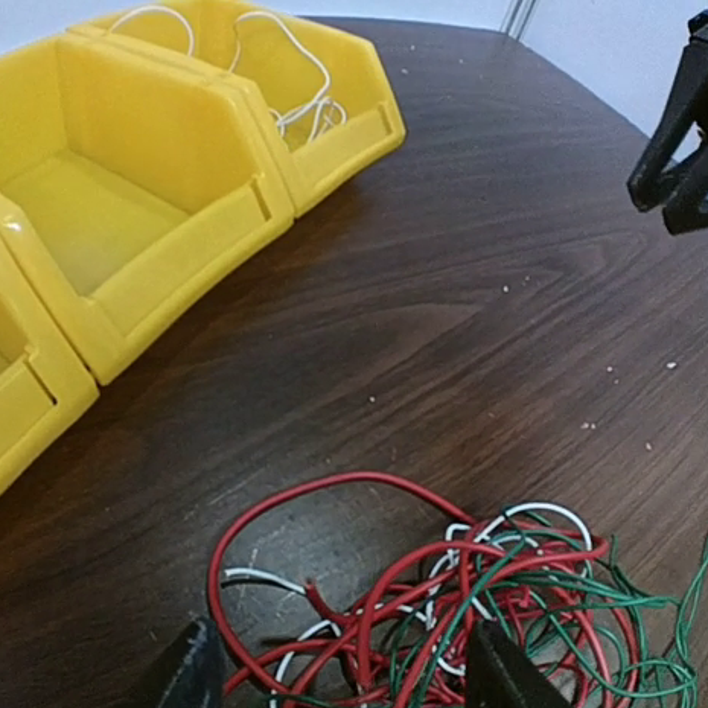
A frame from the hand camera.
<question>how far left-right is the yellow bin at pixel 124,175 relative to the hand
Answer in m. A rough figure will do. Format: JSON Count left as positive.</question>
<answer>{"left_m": 0.13}</answer>
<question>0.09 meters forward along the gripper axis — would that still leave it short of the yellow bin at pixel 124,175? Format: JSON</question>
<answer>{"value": true}</answer>
